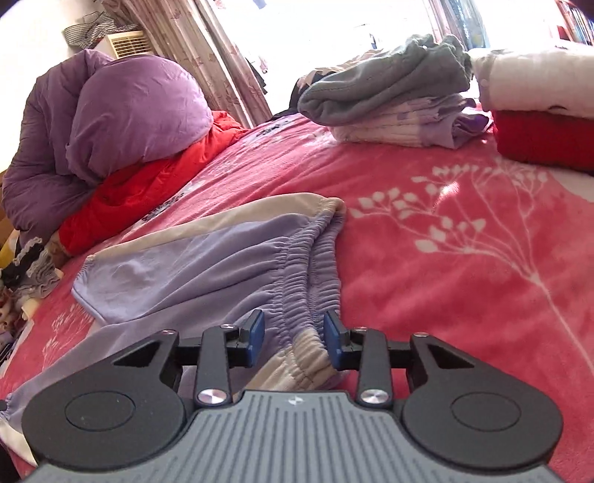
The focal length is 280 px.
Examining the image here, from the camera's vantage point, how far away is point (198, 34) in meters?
1.48

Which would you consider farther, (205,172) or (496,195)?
(205,172)

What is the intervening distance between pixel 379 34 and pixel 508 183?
326.8 cm

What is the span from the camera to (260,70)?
8.584ft

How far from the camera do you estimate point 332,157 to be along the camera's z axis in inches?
14.70

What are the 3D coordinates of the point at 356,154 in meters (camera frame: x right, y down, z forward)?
(0.085, -0.130, 0.351)

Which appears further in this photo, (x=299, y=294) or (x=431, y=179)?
(x=431, y=179)

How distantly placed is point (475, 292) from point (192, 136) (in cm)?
78.6

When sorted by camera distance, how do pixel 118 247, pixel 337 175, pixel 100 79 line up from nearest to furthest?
pixel 337 175 → pixel 118 247 → pixel 100 79

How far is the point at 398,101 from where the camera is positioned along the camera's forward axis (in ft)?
0.93

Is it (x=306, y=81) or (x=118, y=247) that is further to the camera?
(x=306, y=81)

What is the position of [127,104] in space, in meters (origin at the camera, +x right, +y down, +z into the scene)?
(-0.411, -0.361, 0.523)

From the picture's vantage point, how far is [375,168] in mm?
301

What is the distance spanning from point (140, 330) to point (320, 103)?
1.238ft

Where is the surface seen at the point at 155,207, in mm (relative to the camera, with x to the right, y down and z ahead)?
(-347, -107, 626)

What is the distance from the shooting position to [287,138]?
594mm

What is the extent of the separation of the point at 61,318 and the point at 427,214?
0.59 m

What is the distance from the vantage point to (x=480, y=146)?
0.26m

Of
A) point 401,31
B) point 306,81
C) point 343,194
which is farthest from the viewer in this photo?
point 401,31

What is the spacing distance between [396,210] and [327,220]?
63mm

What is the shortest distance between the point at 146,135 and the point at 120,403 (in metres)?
0.70

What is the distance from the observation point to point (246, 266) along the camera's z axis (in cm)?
21.2

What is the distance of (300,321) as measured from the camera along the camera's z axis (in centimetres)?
16.1
